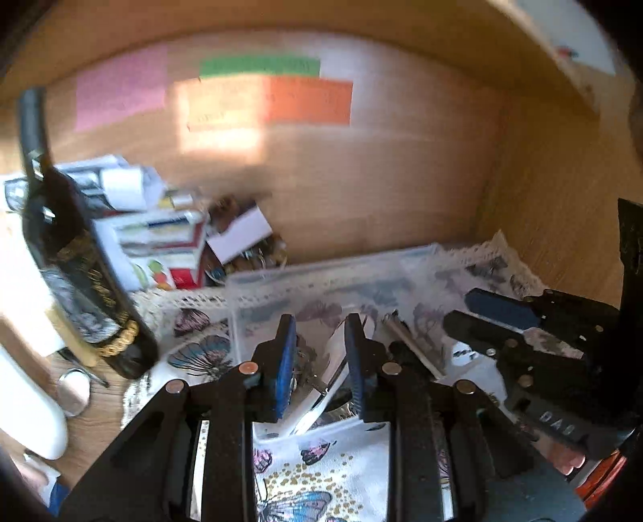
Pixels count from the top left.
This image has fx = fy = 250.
| depth at the spot at pixel <377, 209> | 38.6 centimetres |
| d(the spot at pixel <464, 229>, the spot at pixel <394, 392>) | 50.6 centimetres |
| camera proximity the spot at pixel <274, 445> vs the spot at pixel <239, 237> | the spot at pixel <274, 445> |
